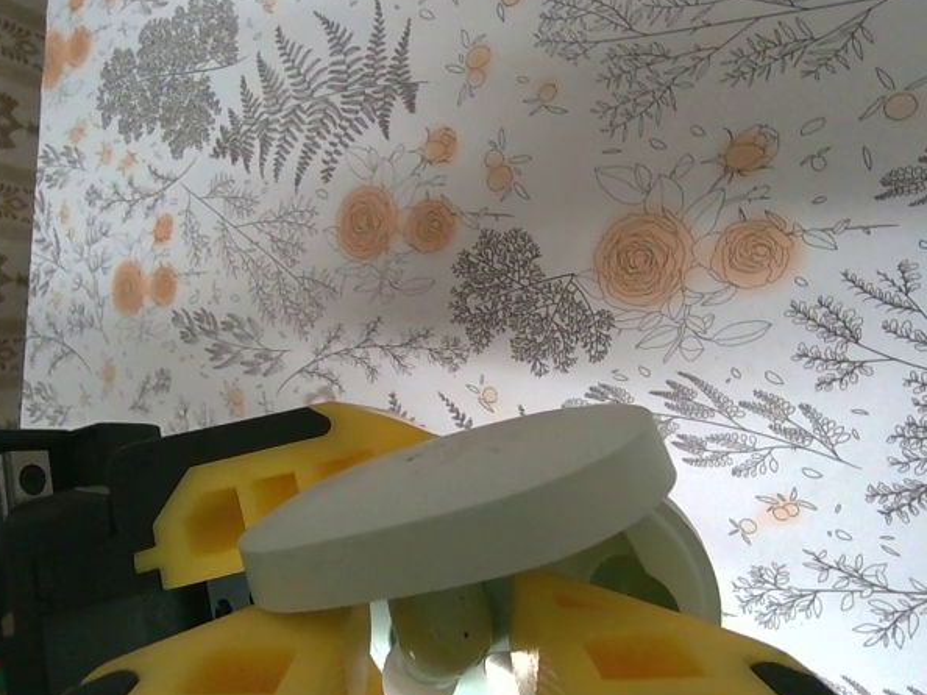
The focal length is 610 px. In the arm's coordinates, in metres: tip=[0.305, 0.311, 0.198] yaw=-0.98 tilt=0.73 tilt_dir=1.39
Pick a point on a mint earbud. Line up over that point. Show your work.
Mint earbud: at (443, 641)
Going straight down, the gripper lands at: (439, 598)
Error right in the picture ≈ 0.002 m
Error up in the picture ≈ -0.005 m
Picture right, in the arm's axes = (cos(yaw), sin(yaw)) = (cos(-0.98), sin(-0.98)) = (0.557, -0.830)
Picture up, in the arm's axes = (-sin(yaw), cos(yaw)) = (0.830, 0.557)
Move = error right × picture right + error up × picture up = 0.002 × (0.557, -0.830) + (-0.005) × (0.830, 0.557) = (-0.003, -0.004) m
New position = tip + move = (0.305, 0.311) + (-0.003, -0.004) = (0.302, 0.307) m
Length of the move = √((-0.003)² + (-0.004)²) = 0.005 m
Lined up already (within 0.02 m)? 0.005 < 0.02, so yes
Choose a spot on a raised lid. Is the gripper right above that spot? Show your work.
Raised lid: at (459, 500)
Going straight down, the gripper lands at: (439, 598)
Error right in the picture ≈ 0.015 m
Error up in the picture ≈ 0.019 m
Picture right, in the arm's axes = (cos(yaw), sin(yaw)) = (cos(-0.98), sin(-0.98)) = (0.557, -0.830)
Picture up, in the arm's axes = (-sin(yaw), cos(yaw)) = (0.830, 0.557)
Move = error right × picture right + error up × picture up = 0.015 × (0.557, -0.830) + 0.019 × (0.830, 0.557) = (0.024, -0.002) m
New position = tip + move = (0.305, 0.311) + (0.024, -0.002) = (0.329, 0.309) m
Length of the move = √(0.024² + (-0.002)²) = 0.024 m
Lined up (within 0.02 m)? 0.024 ≥ 0.02, so no
